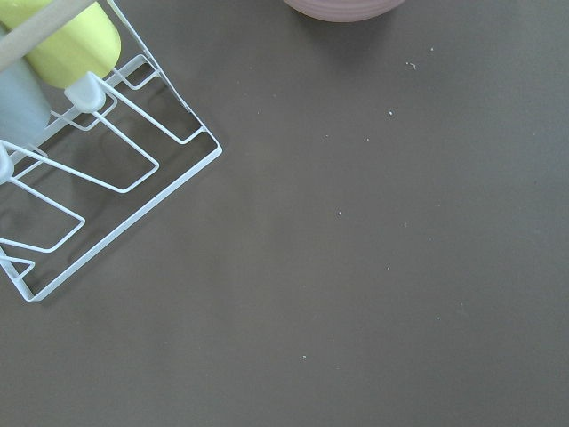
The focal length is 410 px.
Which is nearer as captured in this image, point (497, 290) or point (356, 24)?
point (497, 290)

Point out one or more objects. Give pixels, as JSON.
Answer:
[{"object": "wire rack", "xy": [89, 177]}]

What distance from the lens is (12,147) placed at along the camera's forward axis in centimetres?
26.3

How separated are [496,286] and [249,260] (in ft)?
0.73

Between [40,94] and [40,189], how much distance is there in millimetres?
114

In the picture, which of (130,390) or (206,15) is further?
(206,15)

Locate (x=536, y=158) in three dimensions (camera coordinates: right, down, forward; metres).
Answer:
(0.235, -0.053, 0.385)

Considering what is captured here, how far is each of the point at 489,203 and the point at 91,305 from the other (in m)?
0.38

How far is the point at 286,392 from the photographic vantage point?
1.183 ft

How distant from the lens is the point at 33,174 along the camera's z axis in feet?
1.34

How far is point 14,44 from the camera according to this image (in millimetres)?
242

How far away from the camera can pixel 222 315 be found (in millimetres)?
375

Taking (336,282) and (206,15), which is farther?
(206,15)

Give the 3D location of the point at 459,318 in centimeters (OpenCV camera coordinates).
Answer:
(15.3, 9.1, 36.4)

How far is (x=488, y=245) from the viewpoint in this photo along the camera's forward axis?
14.71 inches

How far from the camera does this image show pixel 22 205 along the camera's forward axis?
1.326ft

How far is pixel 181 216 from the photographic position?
1.293 feet

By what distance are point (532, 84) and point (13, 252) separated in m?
0.53
